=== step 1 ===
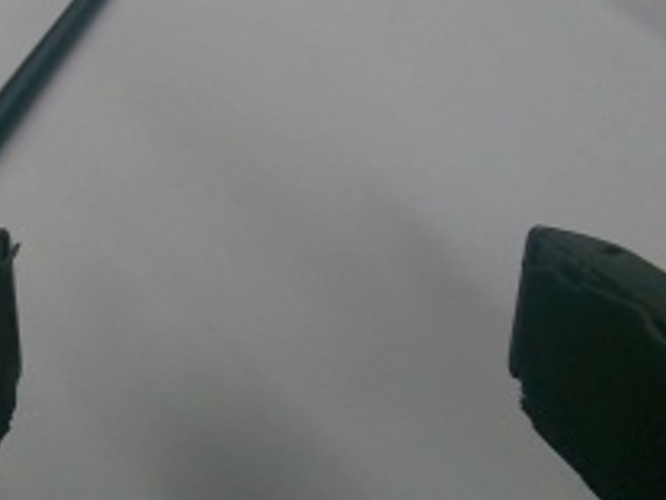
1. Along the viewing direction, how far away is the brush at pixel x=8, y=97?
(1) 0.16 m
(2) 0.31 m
(1)
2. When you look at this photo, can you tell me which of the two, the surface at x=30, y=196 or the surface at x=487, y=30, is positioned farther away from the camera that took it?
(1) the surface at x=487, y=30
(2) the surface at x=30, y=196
(1)
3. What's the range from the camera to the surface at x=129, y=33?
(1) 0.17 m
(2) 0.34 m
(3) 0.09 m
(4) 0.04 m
(1)
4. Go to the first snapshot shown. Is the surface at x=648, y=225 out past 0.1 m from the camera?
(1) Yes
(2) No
(1)
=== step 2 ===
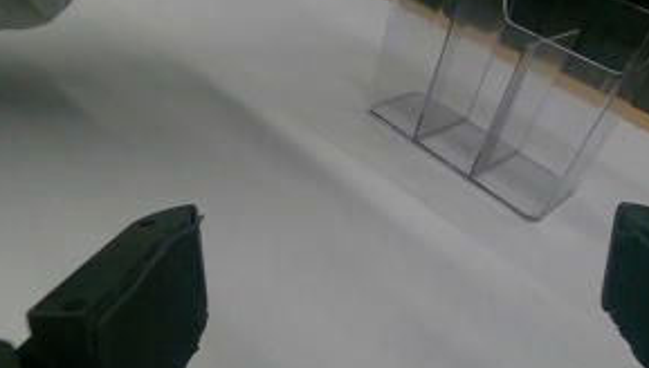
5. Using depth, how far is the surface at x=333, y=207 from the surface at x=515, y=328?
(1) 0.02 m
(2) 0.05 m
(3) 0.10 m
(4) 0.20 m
(3)
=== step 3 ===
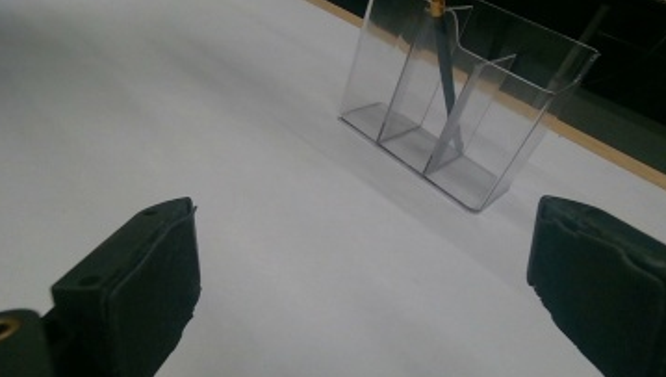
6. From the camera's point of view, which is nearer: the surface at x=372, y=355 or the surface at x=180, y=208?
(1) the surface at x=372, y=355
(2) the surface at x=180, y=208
(2)
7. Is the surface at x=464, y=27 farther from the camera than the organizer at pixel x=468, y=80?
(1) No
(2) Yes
(2)
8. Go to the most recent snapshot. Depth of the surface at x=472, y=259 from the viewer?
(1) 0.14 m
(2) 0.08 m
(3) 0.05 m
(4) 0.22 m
(4)
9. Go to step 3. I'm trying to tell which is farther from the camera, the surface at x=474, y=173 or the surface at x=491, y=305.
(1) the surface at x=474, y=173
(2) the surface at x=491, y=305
(1)
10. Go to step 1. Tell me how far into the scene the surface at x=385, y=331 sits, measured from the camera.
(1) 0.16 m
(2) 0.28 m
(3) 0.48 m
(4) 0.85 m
(1)
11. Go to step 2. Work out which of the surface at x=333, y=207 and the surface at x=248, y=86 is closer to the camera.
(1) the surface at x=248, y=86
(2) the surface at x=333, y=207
(2)
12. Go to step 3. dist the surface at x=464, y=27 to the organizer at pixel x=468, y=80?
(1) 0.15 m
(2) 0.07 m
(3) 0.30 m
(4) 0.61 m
(2)
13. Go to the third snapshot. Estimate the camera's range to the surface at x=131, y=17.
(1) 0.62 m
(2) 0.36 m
(2)
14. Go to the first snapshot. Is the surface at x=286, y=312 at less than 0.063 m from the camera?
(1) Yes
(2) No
(2)
